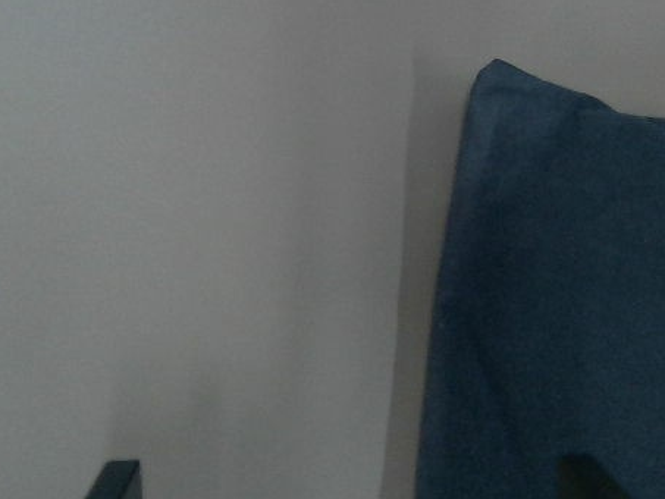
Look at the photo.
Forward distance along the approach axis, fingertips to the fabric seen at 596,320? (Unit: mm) 102 mm.
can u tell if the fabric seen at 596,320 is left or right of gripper Right.
